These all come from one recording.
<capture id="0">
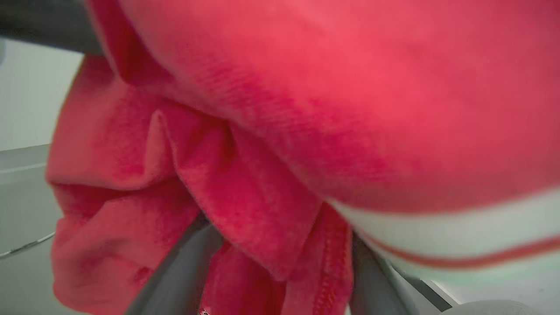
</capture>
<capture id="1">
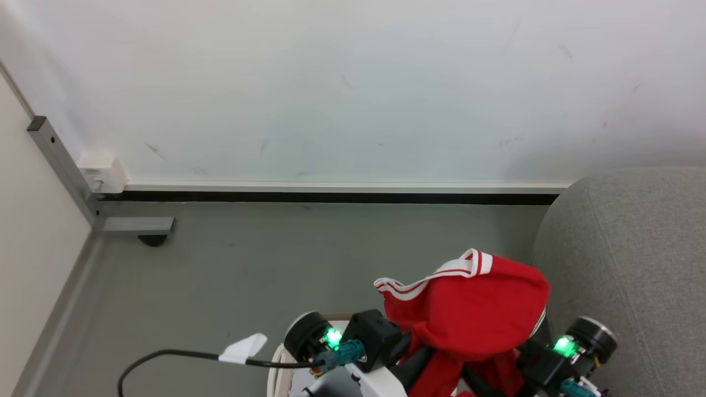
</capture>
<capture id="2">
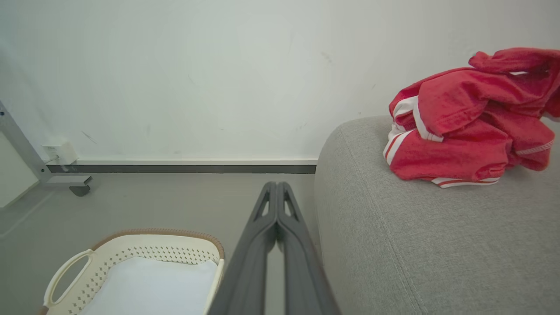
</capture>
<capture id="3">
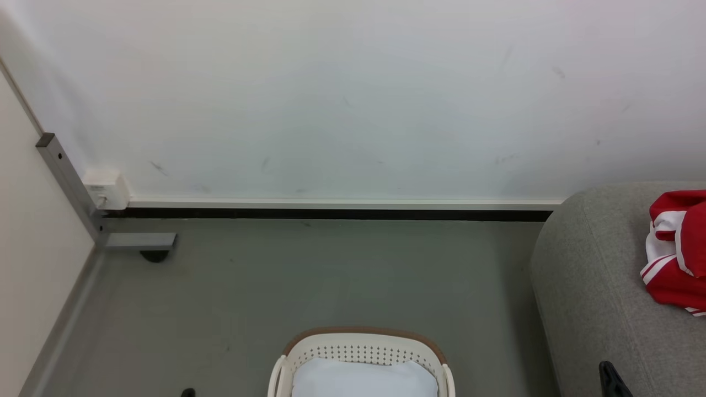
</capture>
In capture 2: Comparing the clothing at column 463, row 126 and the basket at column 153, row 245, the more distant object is the basket.
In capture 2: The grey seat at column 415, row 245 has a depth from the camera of twenty-two centimetres.
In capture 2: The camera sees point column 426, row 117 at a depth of twenty-six centimetres.
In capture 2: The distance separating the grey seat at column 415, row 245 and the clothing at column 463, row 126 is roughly fifteen centimetres.
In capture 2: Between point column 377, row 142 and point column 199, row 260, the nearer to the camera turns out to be point column 377, row 142.
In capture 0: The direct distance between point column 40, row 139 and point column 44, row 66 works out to nineteen centimetres.
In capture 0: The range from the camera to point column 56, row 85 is fifty centimetres.
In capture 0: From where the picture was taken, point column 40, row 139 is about fifty-one centimetres away.
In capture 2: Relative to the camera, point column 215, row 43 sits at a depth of sixty-two centimetres.
